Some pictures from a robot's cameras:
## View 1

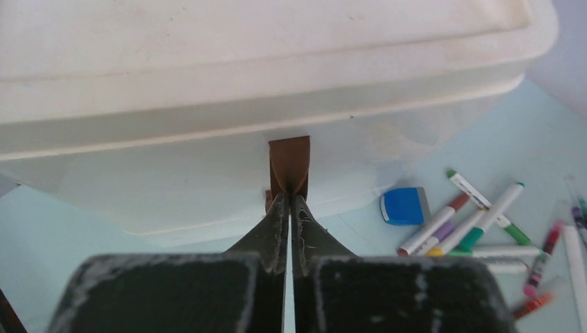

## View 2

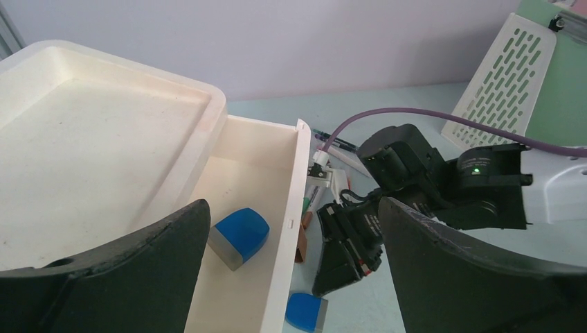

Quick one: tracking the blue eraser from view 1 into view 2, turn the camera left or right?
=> left
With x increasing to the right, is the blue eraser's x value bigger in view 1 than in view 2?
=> yes
